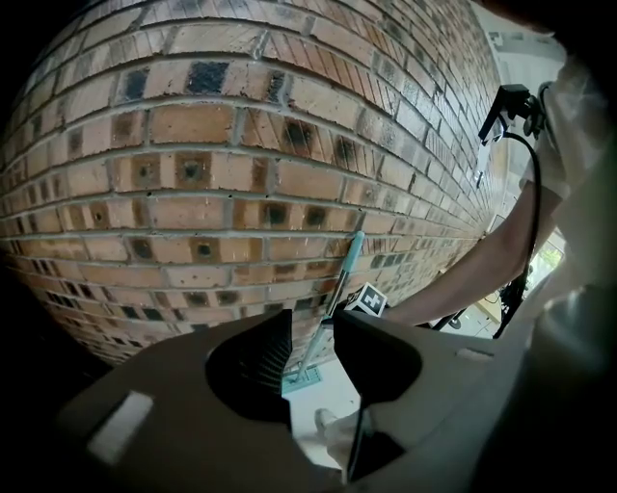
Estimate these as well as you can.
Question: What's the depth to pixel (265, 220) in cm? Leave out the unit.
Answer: 22.1

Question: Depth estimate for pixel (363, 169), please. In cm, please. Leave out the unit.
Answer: 23.7

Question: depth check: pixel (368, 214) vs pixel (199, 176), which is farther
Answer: pixel (368, 214)

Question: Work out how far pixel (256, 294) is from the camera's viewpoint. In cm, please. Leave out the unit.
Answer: 29.5

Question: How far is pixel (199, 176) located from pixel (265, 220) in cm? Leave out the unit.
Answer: 11.4

